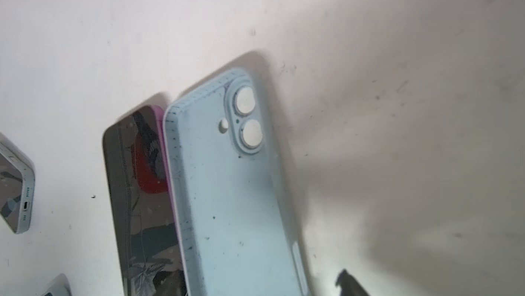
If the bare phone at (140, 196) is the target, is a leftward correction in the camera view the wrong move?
No
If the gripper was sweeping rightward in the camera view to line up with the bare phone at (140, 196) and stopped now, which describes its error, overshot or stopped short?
Overshot
